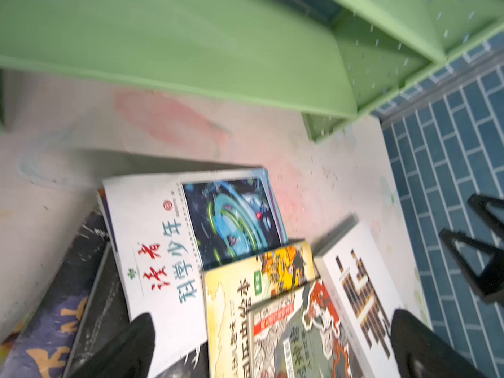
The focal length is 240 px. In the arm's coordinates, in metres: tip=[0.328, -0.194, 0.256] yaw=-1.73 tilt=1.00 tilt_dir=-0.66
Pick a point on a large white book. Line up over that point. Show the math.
Large white book: at (193, 220)
Where the gripper would land: (156, 292)
Offset right in the picture ≈ 0.036 m
Offset up in the picture ≈ 0.075 m
Picture right, in the arm's axes = (cos(yaw), sin(yaw)) = (cos(-1.73), sin(-1.73)) = (-0.159, -0.987)
Picture up, in the arm's axes = (-sin(yaw), cos(yaw)) = (0.987, -0.159)
Move = offset right × picture right + offset up × picture up = 0.036 × (-0.159, -0.987) + 0.075 × (0.987, -0.159) = (0.068, -0.047) m
New position = tip + move = (0.328, -0.194) + (0.068, -0.047) = (0.396, -0.241) m
Length of the move = √(0.068² + (-0.047)²) = 0.083 m
Lined up already (within 0.02 m)? 0.083 ≥ 0.02, so no
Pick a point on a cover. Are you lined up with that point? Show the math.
Cover: at (246, 282)
Where the gripper would land: (156, 292)
Offset right in the picture ≈ 0.116 m
Offset up in the picture ≈ 0.007 m
Picture right, in the arm's axes = (cos(yaw), sin(yaw)) = (cos(-1.73), sin(-1.73)) = (-0.159, -0.987)
Picture up, in the arm's axes = (-sin(yaw), cos(yaw)) = (0.987, -0.159)
Move = offset right × picture right + offset up × picture up = 0.116 × (-0.159, -0.987) + 0.007 × (0.987, -0.159) = (-0.012, -0.116) m
New position = tip + move = (0.328, -0.194) + (-0.012, -0.116) = (0.316, -0.310) m
Length of the move = √((-0.012)² + (-0.116)²) = 0.117 m
Lined up (within 0.02 m)? 0.117 ≥ 0.02, so no
